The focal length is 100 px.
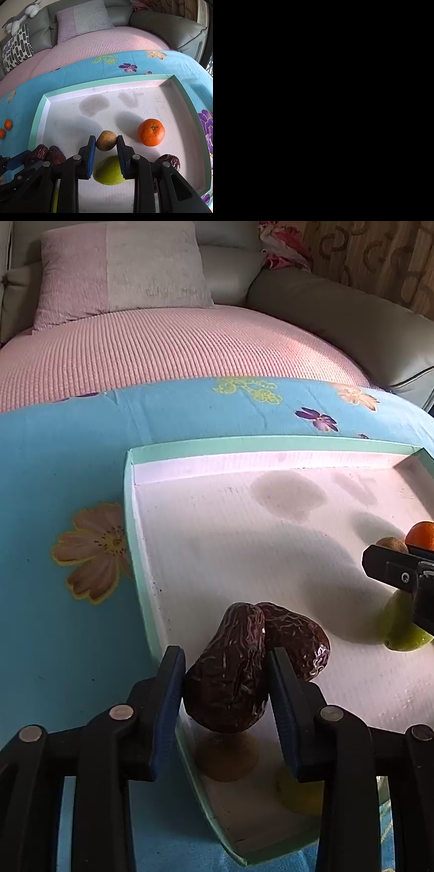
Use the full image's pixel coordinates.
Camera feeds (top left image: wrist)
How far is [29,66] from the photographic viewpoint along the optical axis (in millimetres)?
498

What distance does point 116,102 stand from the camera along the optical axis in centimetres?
18.8

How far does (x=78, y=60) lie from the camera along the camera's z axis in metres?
0.35

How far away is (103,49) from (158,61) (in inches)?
8.45

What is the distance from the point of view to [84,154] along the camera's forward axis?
0.09 metres

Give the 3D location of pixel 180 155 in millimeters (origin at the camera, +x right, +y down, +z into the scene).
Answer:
(119, 74, 113)

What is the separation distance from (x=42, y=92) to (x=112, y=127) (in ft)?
0.78

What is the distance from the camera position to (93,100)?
0.20 metres

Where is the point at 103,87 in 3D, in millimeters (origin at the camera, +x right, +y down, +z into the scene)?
(-5, -38, 198)

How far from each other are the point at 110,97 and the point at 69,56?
1.031 ft

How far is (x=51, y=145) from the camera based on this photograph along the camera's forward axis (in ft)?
0.51

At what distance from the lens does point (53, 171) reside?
6.0 cm

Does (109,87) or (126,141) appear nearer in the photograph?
(126,141)

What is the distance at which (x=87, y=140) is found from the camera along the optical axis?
0.15 metres

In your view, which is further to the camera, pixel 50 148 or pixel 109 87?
pixel 109 87

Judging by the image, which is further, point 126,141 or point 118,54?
point 118,54

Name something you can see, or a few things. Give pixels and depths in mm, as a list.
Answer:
- orange (151,134): 114 mm
- small brownish fruit (106,142): 108 mm
- green fruit (109,172): 94 mm

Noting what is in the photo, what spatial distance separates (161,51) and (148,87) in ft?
0.75
